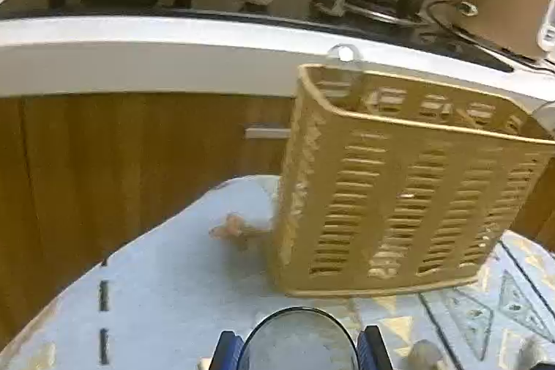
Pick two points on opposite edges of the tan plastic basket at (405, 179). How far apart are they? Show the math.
Real span ~ 16.0 cm
Edges: (401, 292), (431, 81)
Span in the image = sqrt((431 - 401)**2 + (292 - 81)**2) = 213 px
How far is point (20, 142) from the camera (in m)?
0.37
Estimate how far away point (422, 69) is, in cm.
47.4
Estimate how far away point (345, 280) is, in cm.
32.0
